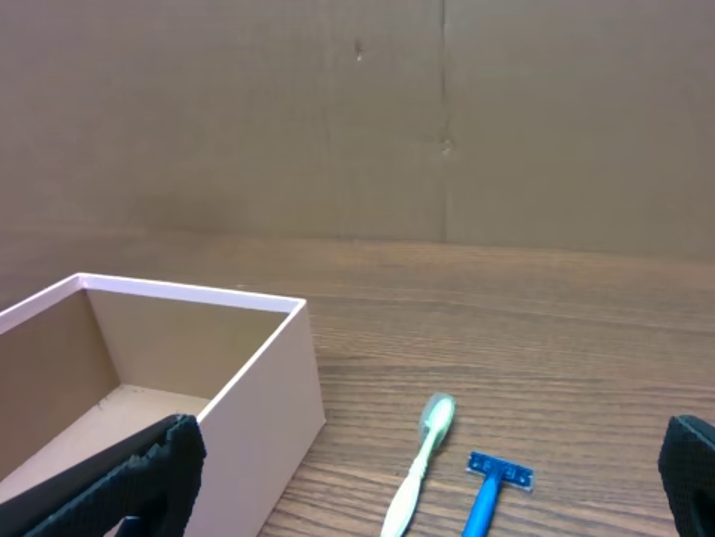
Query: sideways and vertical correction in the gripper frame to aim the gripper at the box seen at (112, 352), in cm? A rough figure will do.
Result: Left by 25 cm; down by 15 cm
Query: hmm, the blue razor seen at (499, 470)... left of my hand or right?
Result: Right
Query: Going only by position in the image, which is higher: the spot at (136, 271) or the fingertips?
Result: The spot at (136, 271)
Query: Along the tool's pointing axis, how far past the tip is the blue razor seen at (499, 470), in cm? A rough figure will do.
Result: 15 cm
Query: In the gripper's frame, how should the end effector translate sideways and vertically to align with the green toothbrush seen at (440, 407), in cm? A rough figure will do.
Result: Right by 1 cm; down by 16 cm
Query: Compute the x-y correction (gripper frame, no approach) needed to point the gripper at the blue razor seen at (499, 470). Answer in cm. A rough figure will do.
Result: Right by 5 cm; down by 17 cm
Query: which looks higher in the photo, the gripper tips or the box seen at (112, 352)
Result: The box seen at (112, 352)
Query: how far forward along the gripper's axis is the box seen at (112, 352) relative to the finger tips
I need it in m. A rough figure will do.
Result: 0.25 m
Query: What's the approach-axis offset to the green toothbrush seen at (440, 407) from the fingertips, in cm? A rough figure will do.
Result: 19 cm
